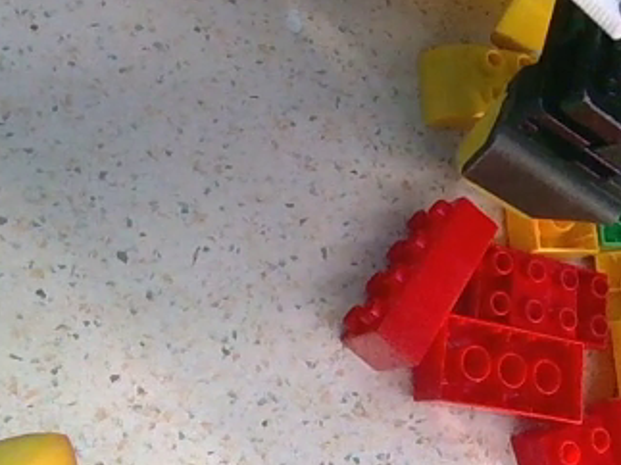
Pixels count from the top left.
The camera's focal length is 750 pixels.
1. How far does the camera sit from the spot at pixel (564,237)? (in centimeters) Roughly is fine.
The depth is 30 centimeters.
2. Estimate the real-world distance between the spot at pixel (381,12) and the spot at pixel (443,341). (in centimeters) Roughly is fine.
Around 14 centimeters, point to point.
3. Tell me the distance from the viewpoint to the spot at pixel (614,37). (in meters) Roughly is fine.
Estimated at 0.21 meters.
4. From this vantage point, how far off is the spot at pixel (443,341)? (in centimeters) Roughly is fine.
I'd say 27 centimeters.
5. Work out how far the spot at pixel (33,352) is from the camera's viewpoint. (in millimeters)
I'd estimate 242 millimeters.
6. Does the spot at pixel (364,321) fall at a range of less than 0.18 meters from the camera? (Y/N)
N
